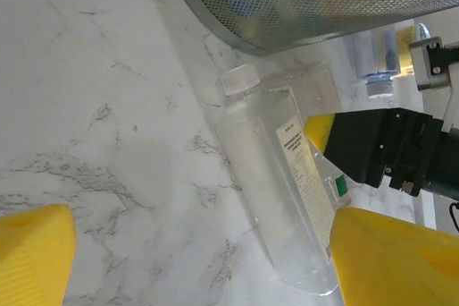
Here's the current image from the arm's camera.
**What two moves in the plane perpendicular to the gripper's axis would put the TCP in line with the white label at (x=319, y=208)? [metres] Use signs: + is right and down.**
0.096, 0.138

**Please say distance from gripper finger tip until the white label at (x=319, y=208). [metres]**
0.224

